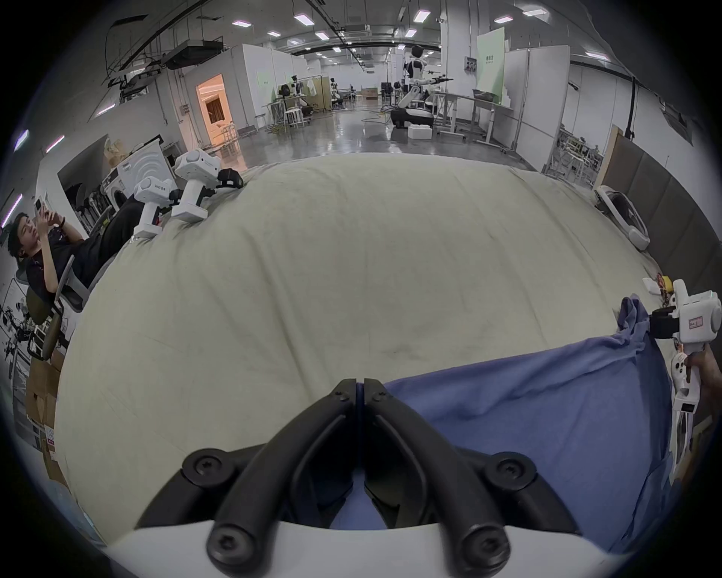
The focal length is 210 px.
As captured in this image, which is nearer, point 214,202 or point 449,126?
point 214,202

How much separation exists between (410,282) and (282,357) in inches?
6.62

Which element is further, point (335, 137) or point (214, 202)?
point (335, 137)

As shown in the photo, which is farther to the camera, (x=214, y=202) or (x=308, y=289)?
(x=214, y=202)

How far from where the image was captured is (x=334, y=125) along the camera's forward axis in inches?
135.66

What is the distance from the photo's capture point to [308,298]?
247mm

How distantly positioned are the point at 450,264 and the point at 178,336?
385mm

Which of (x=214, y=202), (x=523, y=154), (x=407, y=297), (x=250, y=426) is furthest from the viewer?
(x=523, y=154)

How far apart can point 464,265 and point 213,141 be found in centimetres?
749.9

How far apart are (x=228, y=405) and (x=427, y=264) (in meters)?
0.286

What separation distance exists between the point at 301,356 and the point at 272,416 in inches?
2.64

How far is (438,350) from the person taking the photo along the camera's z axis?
0.649ft

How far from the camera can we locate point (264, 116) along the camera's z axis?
166.95 inches

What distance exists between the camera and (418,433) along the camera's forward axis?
0.205 ft

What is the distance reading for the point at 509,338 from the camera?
7.74 inches

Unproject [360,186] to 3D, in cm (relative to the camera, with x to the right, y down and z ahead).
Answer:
(0.0, -22.3, 42.6)

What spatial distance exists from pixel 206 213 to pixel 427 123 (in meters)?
3.612

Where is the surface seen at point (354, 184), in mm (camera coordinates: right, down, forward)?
(-15, -234, 436)

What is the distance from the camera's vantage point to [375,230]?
1.053 ft

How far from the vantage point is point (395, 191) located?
40.1 cm

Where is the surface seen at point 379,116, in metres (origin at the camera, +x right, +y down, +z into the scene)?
(0.417, -3.782, 3.634)

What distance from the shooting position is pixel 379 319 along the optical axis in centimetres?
22.4

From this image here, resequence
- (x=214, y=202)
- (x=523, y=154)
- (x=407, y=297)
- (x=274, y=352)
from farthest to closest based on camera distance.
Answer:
(x=523, y=154)
(x=214, y=202)
(x=407, y=297)
(x=274, y=352)
